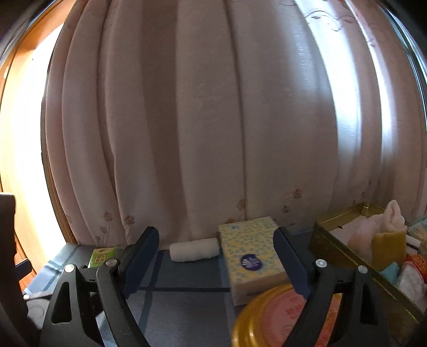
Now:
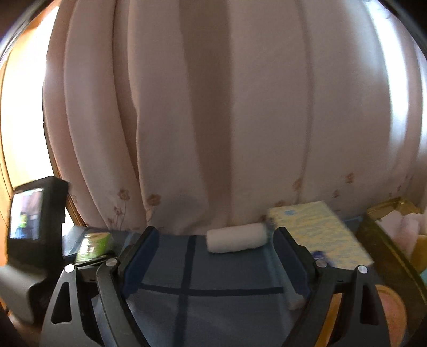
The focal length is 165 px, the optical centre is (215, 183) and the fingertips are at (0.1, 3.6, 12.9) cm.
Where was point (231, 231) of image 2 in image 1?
[189, 244]
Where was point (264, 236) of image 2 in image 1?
[217, 248]
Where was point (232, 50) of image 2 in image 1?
[178, 102]
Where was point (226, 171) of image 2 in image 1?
[181, 196]
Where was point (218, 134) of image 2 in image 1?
[172, 168]
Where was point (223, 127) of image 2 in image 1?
[175, 162]
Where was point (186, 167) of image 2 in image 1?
[150, 194]
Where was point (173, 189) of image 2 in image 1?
[142, 211]
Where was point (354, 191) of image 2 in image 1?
[305, 205]
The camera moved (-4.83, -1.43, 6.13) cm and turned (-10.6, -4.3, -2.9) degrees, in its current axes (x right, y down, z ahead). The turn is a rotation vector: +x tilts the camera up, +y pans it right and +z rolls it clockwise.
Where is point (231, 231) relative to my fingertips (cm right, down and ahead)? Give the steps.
Same point in image 1: (189, 244)
Lens distortion: too large to triangulate
Depth: about 21.0 cm
Right of the camera: about 2.2 cm
Down from the camera: about 6.3 cm
From the fingertips = (right, down, depth) - fingertips = (2.2, 6.3, 21.0) - (0.1, 3.6, 12.9) = (2.1, 2.7, 8.1) cm
If I closed now, would that point be between the fingertips? no
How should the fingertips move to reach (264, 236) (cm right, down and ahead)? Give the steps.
Same point in image 1: (217, 248)
Lens distortion: too large to triangulate
Depth: about 20.6 cm
Right of the camera: about 6.6 cm
Down from the camera: about 7.1 cm
From the fingertips = (right, down, depth) - fingertips = (6.6, 7.1, 20.6) - (0.1, 3.6, 12.9) = (6.5, 3.5, 7.7) cm
If I closed now, would that point be between the fingertips? no
